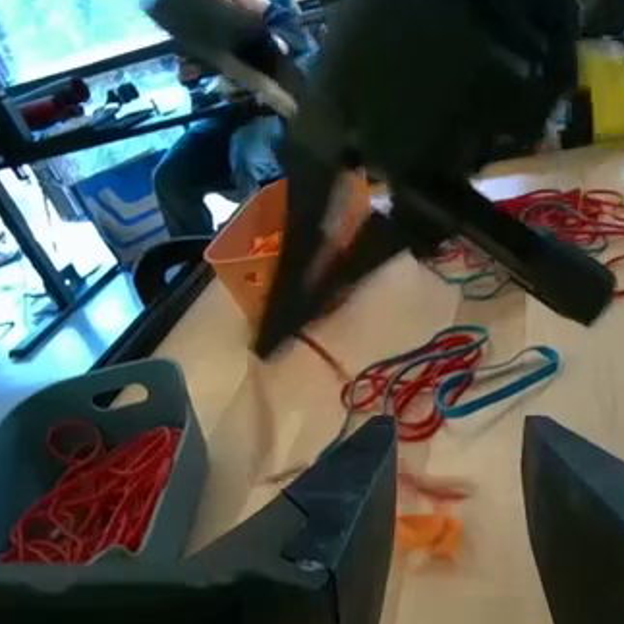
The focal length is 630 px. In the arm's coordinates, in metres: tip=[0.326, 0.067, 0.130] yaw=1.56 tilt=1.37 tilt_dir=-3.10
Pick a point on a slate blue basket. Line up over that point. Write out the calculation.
Slate blue basket: at (12, 472)
Going straight down, the gripper lands: below the image
Error right in the image ~ -0.252 m
Error up in the image ~ 0.154 m
Image right, in the arm's axes = (cos(yaw), sin(yaw)) = (cos(1.56), sin(1.56)) = (0.011, 1.000)
Image up, in the arm's axes = (-sin(yaw), cos(yaw)) = (-1.000, 0.011)
Move = error right * image right + error up * image up = -0.252 * (0.011, 1.000) + 0.154 * (-1.000, 0.011) = (-0.157, -0.250) m
Goal = tip + move = (0.326, 0.067) + (-0.157, -0.250) = (0.169, -0.183) m
Length of the move = sqrt((-0.157)**2 + (-0.250)**2) = 0.295 m
Lined up before the move (within 0.02 m)? 0.295 >= 0.02, so no
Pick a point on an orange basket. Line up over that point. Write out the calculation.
Orange basket: at (244, 269)
Going straight down, the gripper lands: below the image
Error right in the image ~ -0.155 m
Error up in the image ~ 0.321 m
Image right, in the arm's axes = (cos(yaw), sin(yaw)) = (cos(1.56), sin(1.56)) = (0.011, 1.000)
Image up, in the arm's axes = (-sin(yaw), cos(yaw)) = (-1.000, 0.011)
Move = error right * image right + error up * image up = -0.155 * (0.011, 1.000) + 0.321 * (-1.000, 0.011) = (-0.323, -0.151) m
Goal = tip + move = (0.326, 0.067) + (-0.323, -0.151) = (0.003, -0.084) m
Length of the move = sqrt((-0.323)**2 + (-0.151)**2) = 0.357 m
Lined up before the move (within 0.02 m)? 0.357 >= 0.02, so no
